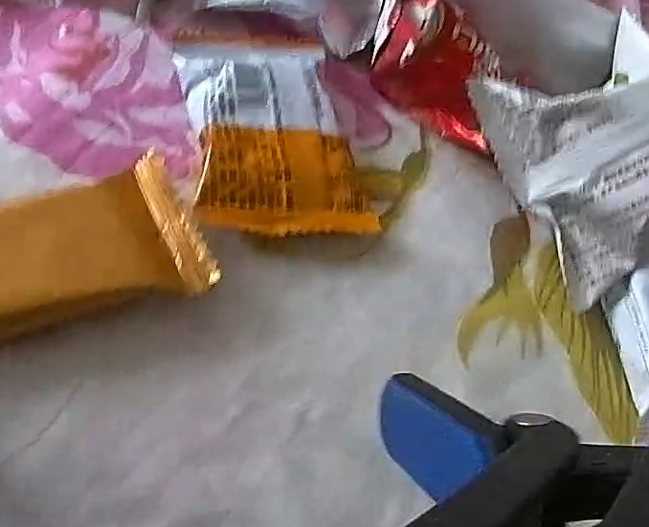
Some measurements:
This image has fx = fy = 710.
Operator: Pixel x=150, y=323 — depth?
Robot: 16.7 centimeters
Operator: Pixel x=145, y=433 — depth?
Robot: 15.3 centimeters
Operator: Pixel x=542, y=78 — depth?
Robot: 24.8 centimeters
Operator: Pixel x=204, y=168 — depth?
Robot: 18.2 centimeters
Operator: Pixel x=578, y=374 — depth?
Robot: 19.5 centimeters
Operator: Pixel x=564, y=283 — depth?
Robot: 21.2 centimeters
